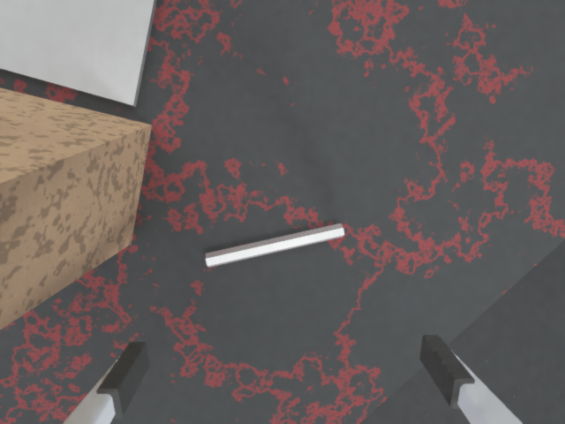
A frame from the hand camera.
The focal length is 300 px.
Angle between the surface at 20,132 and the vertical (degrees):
16
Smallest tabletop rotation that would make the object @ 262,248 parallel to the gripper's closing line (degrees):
11
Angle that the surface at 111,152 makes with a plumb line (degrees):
0
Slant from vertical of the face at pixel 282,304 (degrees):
90
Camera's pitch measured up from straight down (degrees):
11
